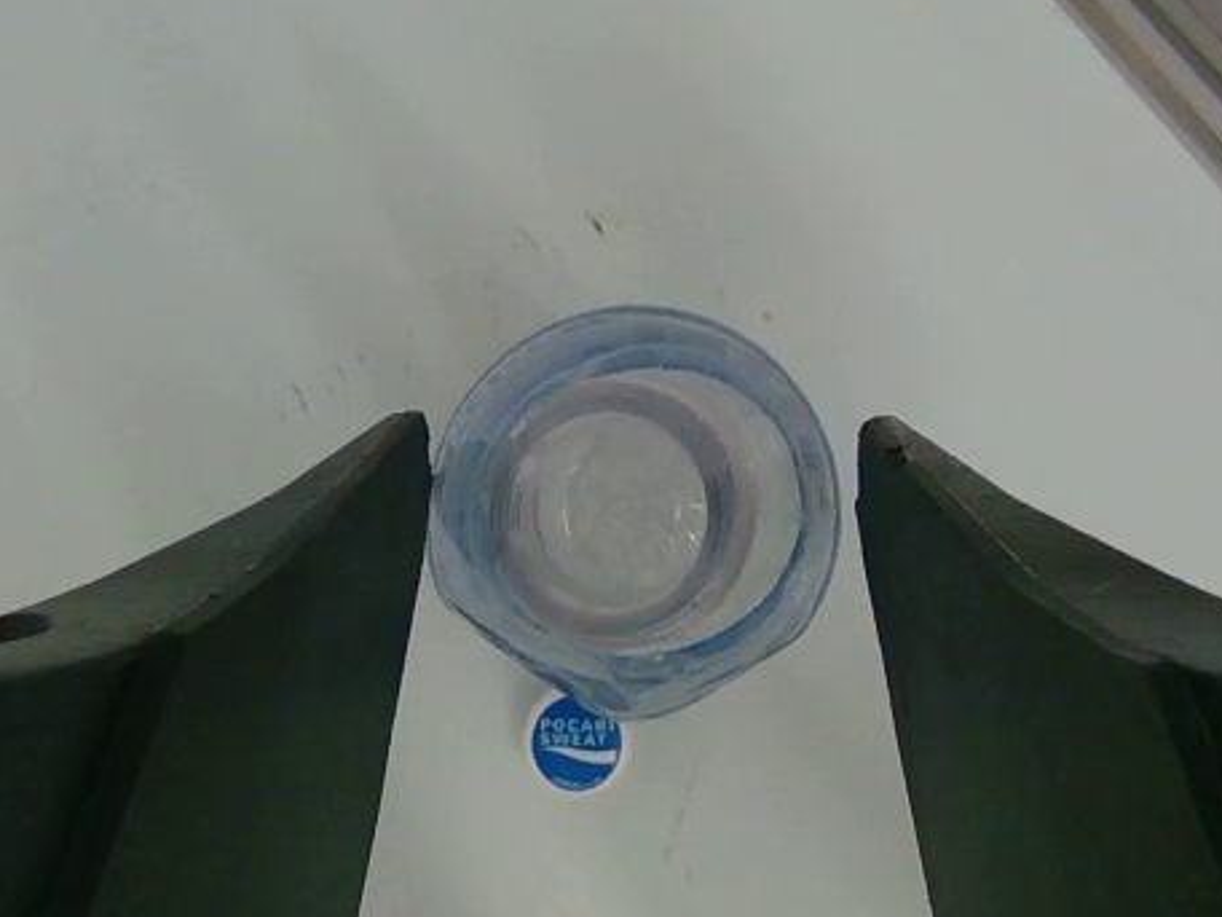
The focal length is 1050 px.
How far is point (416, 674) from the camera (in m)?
0.297
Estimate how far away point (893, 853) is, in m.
0.284
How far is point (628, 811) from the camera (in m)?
0.287
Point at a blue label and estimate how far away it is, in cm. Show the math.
Position in the image: (574, 744)
Edges: (533, 727), (614, 768)
Size in the image = √((614 − 533)² + (768 − 727)²) = 91 px
True size ≈ 2.4 cm
Distance = focal length × true size / size in the image = 1050 × 2.4 / 91 = 27.7 cm
